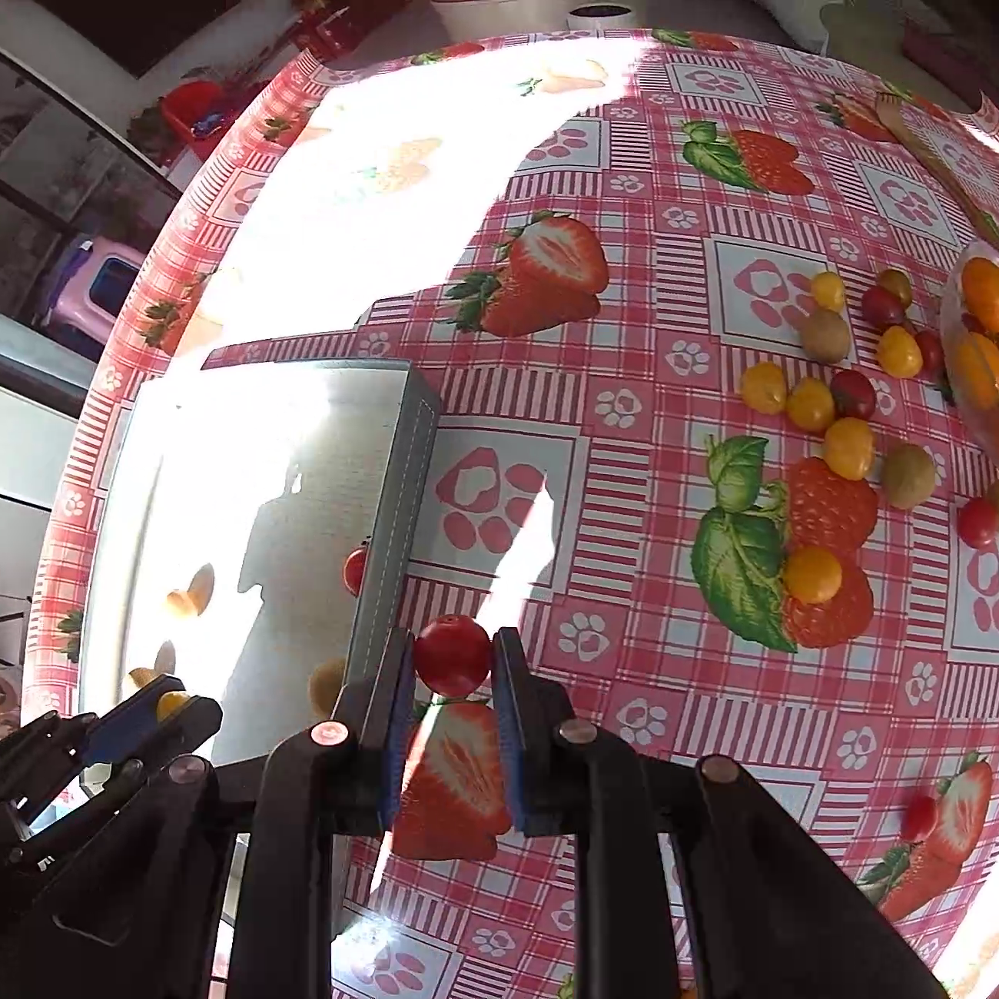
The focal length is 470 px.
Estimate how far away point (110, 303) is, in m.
1.031
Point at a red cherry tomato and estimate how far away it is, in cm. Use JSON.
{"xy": [451, 654], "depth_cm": 11.5}
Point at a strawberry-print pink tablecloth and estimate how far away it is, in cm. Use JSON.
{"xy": [616, 231], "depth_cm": 20.0}
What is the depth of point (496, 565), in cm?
18.8
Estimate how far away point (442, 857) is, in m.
0.169
